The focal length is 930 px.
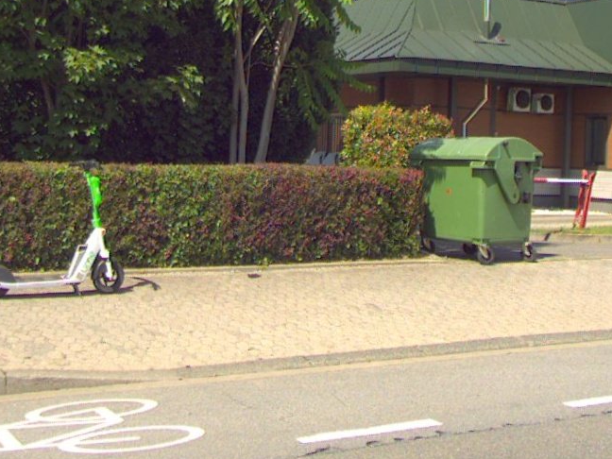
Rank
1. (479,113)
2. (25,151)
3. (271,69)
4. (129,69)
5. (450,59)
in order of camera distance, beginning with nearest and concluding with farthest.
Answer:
(25,151) → (129,69) → (271,69) → (450,59) → (479,113)

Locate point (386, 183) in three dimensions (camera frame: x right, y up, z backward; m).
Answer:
(0.89, 0.51, -10.80)

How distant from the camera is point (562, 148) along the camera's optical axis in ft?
82.3

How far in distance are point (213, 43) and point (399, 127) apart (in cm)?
983

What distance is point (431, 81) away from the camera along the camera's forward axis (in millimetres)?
23170

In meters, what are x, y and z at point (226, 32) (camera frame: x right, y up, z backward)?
(-1.06, 2.49, -12.04)

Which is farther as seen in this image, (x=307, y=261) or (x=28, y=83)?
(x=28, y=83)

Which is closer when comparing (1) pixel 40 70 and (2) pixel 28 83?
(1) pixel 40 70

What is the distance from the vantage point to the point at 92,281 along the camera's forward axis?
8.22m

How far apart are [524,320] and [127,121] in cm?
553

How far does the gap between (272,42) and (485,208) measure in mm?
3374

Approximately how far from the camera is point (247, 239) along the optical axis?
389 inches

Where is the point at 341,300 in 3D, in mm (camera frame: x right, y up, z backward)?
(294, -597, -8446)

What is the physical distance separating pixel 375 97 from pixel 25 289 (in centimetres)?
1475

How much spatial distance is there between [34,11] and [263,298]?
424cm

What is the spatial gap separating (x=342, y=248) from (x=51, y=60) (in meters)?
3.87

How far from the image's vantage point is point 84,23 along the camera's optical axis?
10.1 m

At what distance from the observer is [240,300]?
27.2 ft

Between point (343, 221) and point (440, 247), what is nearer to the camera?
point (343, 221)

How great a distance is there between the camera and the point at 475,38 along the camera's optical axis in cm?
2243

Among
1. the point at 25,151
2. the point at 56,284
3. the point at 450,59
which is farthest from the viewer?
the point at 450,59

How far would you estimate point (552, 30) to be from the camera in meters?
24.6

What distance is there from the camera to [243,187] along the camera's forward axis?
977 centimetres
